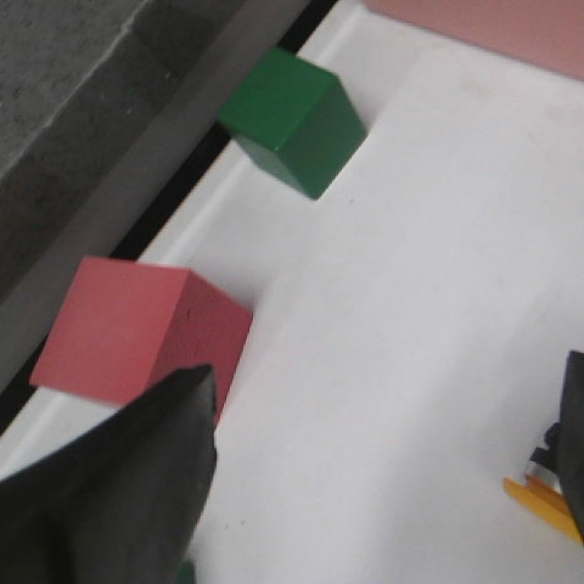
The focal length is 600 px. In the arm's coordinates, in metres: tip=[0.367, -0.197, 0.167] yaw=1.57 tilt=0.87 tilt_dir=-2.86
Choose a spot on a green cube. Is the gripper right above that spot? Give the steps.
Green cube: pixel (291, 116)
Where the gripper would land: (483, 510)
Offset right in the image ~ -0.075 m
Offset up in the image ~ 0.172 m
Image right, in the arm's axes = (cos(yaw), sin(yaw)) = (cos(1.57), sin(1.57)) = (0.001, 1.000)
Image up, in the arm's axes = (-sin(yaw), cos(yaw)) = (-1.000, 0.001)
Move = offset right * image right + offset up * image up = -0.075 * (0.001, 1.000) + 0.172 * (-1.000, 0.001) = (-0.172, -0.075) m
Target = tip + move = (0.367, -0.197) + (-0.172, -0.075) = (0.195, -0.272) m
Length of the move = sqrt((-0.172)**2 + (-0.075)**2) = 0.188 m
Lined up (within 0.02 m)? 0.188 >= 0.02, so no
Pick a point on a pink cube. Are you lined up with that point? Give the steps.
Pink cube: pixel (134, 321)
Where the gripper would land: (483, 510)
Offset right in the image ~ -0.134 m
Offset up in the image ~ 0.069 m
Image right, in the arm's axes = (cos(yaw), sin(yaw)) = (cos(1.57), sin(1.57)) = (0.001, 1.000)
Image up, in the arm's axes = (-sin(yaw), cos(yaw)) = (-1.000, 0.001)
Move = offset right * image right + offset up * image up = -0.134 * (0.001, 1.000) + 0.069 * (-1.000, 0.001) = (-0.069, -0.134) m
Target = tip + move = (0.367, -0.197) + (-0.069, -0.134) = (0.298, -0.331) m
Length of the move = sqrt((-0.069)**2 + (-0.134)**2) = 0.151 m
Lined up (within 0.02 m)? 0.151 >= 0.02, so no
